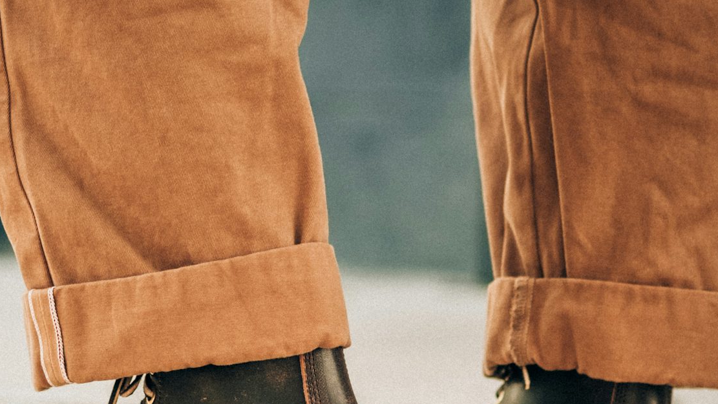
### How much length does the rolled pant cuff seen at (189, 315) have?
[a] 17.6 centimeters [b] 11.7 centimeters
[a] 17.6 centimeters

